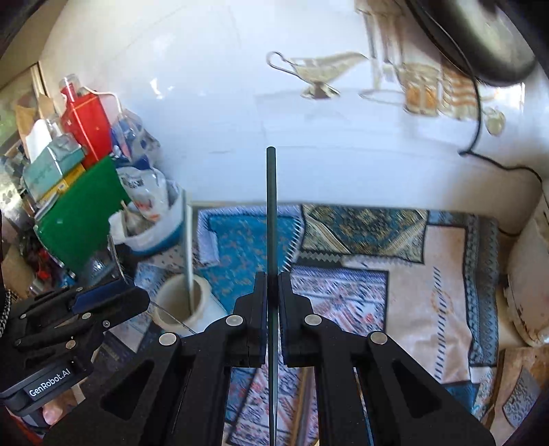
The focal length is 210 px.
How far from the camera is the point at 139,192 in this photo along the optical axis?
14.23 inches

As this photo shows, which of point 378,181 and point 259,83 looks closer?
point 259,83

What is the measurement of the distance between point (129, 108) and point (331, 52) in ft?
1.41

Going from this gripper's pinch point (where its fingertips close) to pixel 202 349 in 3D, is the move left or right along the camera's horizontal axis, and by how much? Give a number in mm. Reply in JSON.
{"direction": "left", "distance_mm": 24}

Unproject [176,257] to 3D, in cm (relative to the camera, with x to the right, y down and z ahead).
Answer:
(-20.0, 6.8, 42.7)

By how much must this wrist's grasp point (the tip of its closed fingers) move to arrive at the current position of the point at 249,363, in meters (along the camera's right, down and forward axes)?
(-0.008, 0.013, -0.064)

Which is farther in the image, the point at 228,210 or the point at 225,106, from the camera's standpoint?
the point at 228,210

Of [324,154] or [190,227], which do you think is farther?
[324,154]

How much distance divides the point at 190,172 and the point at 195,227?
0.14m

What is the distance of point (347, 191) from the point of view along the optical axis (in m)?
0.35

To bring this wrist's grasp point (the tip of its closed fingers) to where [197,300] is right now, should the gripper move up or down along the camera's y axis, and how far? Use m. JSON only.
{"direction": "down", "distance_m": 0.069}

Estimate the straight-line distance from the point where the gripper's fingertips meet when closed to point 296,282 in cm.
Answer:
23.1

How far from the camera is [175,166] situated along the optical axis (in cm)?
44.4

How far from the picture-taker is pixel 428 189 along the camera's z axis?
27.7cm

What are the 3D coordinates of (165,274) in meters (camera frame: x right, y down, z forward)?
(-0.227, 0.106, 0.421)

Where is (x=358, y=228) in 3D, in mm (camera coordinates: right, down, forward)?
(168, 3, 372)

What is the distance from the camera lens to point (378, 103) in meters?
0.22

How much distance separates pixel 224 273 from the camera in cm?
39.3

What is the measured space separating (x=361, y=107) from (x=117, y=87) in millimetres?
502

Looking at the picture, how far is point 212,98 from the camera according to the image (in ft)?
0.98

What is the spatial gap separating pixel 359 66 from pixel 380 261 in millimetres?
308

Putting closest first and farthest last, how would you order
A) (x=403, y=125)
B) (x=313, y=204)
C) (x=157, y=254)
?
1. (x=403, y=125)
2. (x=313, y=204)
3. (x=157, y=254)

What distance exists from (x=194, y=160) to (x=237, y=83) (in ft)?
0.65

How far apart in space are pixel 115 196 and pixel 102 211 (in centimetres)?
5.3

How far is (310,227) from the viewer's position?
0.42 meters

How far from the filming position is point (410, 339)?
0.23 metres

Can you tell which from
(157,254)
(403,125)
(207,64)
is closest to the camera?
(403,125)
